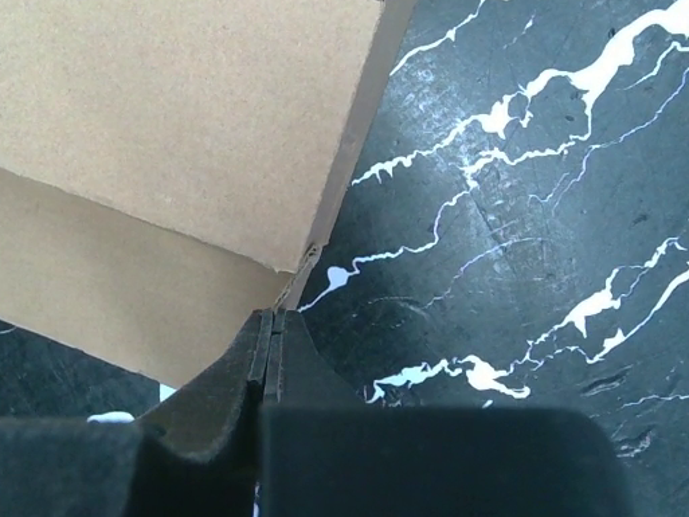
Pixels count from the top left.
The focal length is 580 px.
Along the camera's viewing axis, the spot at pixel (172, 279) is seven inches out.
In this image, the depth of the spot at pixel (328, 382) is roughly four inches.
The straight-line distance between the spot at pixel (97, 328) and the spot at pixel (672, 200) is seven inches.
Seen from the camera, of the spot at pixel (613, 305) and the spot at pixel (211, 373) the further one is the spot at pixel (613, 305).
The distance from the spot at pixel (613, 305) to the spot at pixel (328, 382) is five inches.
